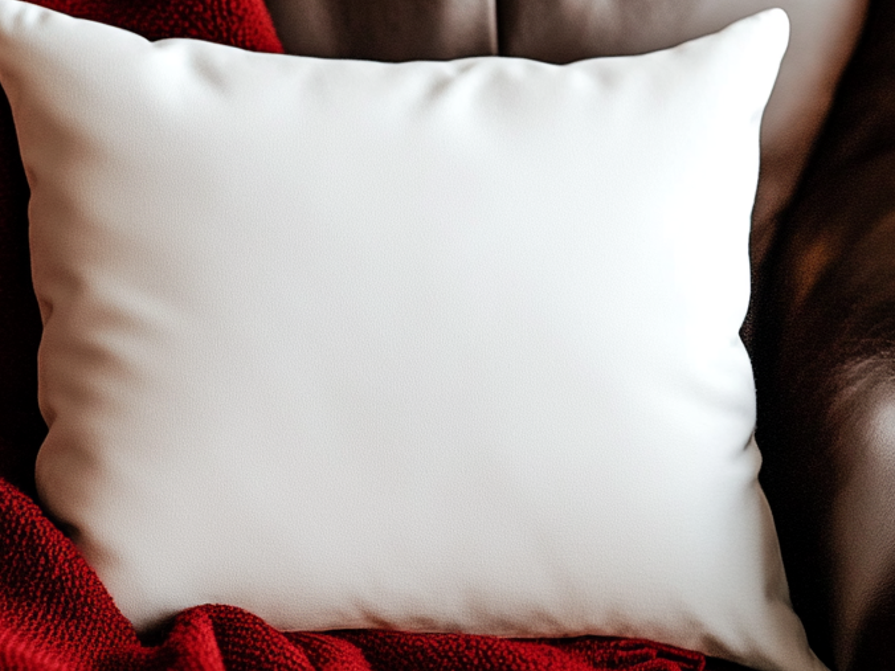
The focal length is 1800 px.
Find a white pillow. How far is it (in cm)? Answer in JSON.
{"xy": [404, 331], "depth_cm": 99.6}
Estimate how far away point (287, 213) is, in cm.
101.0
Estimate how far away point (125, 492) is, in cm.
101.9
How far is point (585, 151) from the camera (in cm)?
102.3
